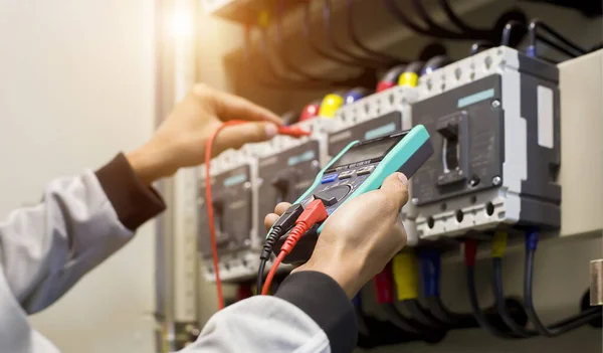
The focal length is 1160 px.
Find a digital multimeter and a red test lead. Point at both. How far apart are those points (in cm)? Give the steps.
Digital multimeter: pixel (360, 177), depth ≈ 96.9 cm
Red test lead: pixel (295, 234), depth ≈ 89.4 cm
Offset in the image plane ≈ 6.9 cm
Depth offset = 96.9 - 89.4 = 7.5 cm
Straight-line distance = √(offset in the image plane² + depth offset²) = √(6.9² + 7.5²) = 10.2 cm
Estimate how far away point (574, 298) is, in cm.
118.9
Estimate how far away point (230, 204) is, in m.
1.432
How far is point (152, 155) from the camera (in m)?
1.359
